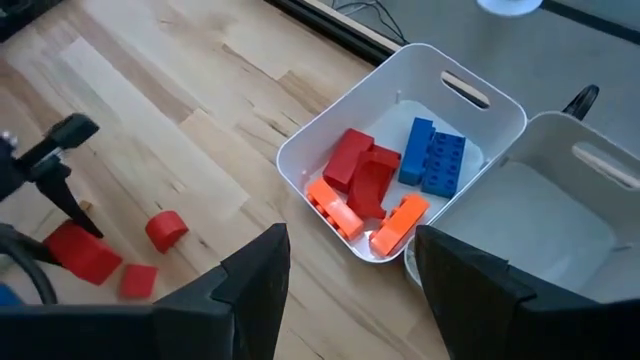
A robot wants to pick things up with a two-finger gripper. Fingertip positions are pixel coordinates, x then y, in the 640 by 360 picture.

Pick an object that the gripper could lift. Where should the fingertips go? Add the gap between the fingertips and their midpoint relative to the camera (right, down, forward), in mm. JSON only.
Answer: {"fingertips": [[156, 203], [180, 261]], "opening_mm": 77, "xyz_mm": [-173, 55, 357]}

